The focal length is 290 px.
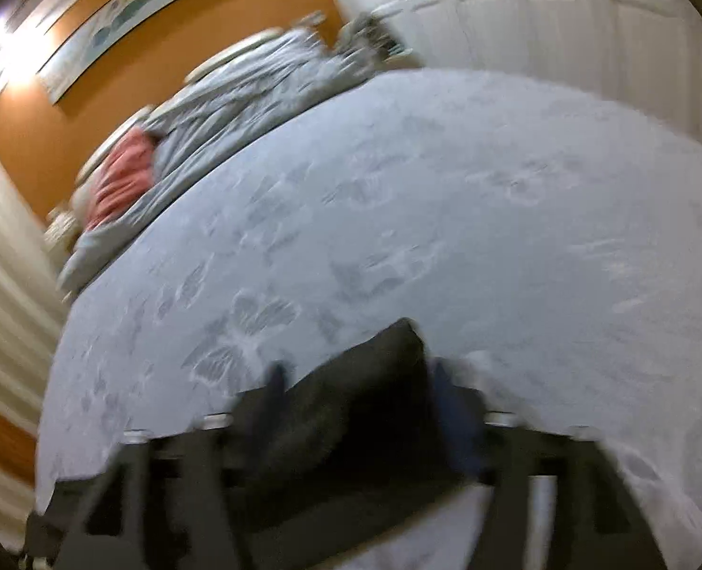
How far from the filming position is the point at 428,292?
208 millimetres

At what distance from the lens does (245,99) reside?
941 mm

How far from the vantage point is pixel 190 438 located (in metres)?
0.066

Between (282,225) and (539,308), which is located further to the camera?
(282,225)

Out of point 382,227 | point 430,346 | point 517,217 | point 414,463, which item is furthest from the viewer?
point 382,227

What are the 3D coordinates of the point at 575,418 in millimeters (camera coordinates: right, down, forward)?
(124, 73, 112)

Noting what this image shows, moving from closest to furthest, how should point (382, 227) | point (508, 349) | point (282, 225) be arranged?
point (508, 349)
point (382, 227)
point (282, 225)

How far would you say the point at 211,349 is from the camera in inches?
10.26

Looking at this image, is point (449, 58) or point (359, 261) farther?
point (449, 58)

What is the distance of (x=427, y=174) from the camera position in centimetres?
30.7

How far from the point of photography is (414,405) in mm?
153

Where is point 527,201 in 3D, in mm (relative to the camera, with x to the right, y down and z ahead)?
(161, -77, 224)

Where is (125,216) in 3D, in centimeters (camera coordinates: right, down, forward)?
(-80.2, -24.7, 78.6)

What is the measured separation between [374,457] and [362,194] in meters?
0.273

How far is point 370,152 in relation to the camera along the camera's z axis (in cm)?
39.9

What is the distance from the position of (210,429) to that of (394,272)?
186 millimetres

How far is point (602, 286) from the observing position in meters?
0.148

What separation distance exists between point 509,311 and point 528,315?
14 mm

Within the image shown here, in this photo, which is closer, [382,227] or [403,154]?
[382,227]

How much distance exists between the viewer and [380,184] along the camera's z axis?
0.327 metres

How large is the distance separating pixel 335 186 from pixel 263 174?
242 millimetres

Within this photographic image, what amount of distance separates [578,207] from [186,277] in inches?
19.46

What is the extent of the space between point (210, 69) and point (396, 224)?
1.560 meters
